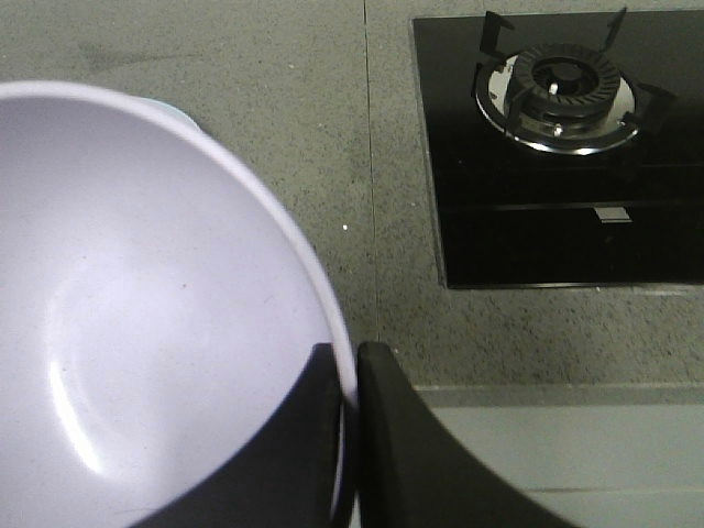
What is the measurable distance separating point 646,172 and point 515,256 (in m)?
0.170

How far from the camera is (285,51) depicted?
26.40 inches

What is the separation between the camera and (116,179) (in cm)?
14.2

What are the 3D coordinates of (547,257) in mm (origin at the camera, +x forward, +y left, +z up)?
(470, -167, -11)

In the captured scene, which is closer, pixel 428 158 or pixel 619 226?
pixel 619 226

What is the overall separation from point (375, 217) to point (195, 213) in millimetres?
369

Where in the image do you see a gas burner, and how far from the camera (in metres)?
(556, 92), 0.564 metres

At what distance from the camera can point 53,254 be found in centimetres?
15.5

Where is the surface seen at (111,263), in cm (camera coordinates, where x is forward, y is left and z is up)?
(15.9, 7.0, -0.5)

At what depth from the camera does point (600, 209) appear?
50.0 cm

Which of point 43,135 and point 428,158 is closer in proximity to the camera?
point 43,135

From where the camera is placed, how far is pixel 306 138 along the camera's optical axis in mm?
576

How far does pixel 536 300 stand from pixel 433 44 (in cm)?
36.2

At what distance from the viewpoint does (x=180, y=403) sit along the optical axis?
0.161 m

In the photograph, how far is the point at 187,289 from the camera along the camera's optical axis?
157mm

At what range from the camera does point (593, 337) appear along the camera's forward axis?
1.409 feet

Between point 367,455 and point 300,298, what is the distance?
5.5cm

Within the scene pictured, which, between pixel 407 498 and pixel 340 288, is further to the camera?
pixel 340 288
